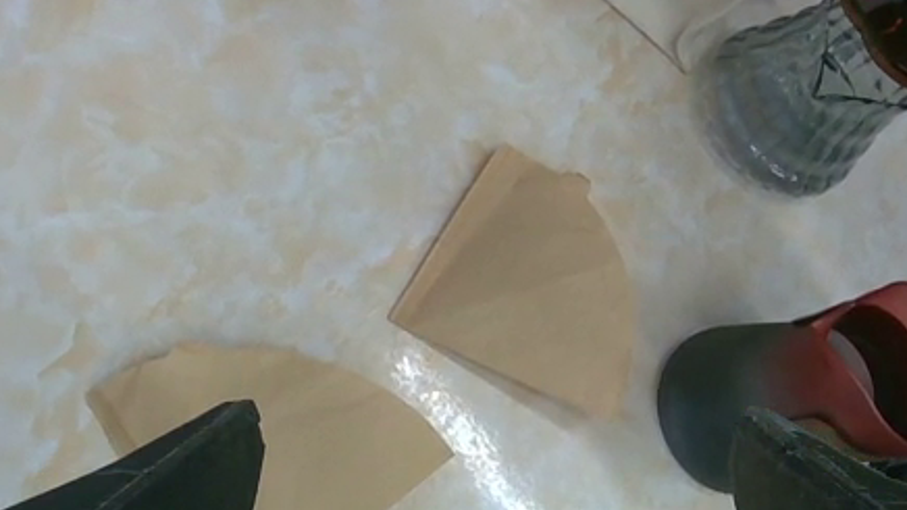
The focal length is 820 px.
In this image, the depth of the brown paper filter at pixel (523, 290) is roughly 392 mm.
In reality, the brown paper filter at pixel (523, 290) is 103 mm wide.
